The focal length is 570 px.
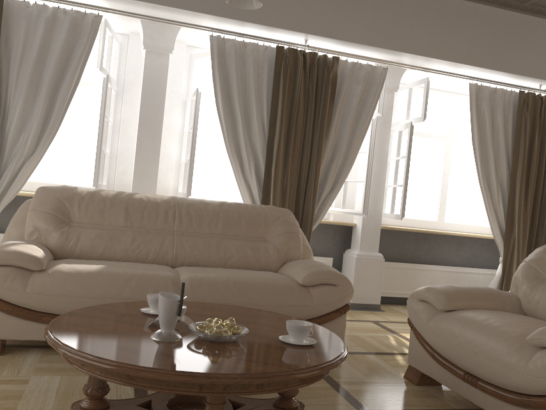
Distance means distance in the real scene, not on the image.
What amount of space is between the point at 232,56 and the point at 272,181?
1.06 m

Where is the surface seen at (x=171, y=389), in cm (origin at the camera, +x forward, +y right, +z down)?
(175, -31, 57)

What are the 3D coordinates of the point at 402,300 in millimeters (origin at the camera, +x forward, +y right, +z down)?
(5875, 1350, 993)

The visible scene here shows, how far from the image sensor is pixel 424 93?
5.25m

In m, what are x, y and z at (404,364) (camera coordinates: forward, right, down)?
(3.52, 0.82, 1.00)

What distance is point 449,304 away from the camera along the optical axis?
295 cm

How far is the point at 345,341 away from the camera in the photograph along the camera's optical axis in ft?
13.1

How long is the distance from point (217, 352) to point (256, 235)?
77.9 inches

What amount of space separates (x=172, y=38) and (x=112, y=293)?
8.35 ft

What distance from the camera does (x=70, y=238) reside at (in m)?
3.48

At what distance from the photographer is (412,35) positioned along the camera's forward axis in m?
4.82

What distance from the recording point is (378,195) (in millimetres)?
5367

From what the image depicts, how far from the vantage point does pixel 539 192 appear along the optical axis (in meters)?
5.35

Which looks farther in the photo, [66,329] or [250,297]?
[250,297]

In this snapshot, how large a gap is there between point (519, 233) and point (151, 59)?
3632 millimetres

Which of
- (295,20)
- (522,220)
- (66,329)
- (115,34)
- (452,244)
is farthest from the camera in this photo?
(452,244)

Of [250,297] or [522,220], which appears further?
[522,220]

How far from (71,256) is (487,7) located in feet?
13.3

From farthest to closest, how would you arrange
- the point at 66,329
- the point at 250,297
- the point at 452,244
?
the point at 452,244 → the point at 250,297 → the point at 66,329

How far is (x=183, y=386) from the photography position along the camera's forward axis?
1754mm

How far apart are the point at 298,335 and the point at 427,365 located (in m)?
1.19

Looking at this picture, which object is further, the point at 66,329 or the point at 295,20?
the point at 295,20

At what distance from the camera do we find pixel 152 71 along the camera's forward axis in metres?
4.77
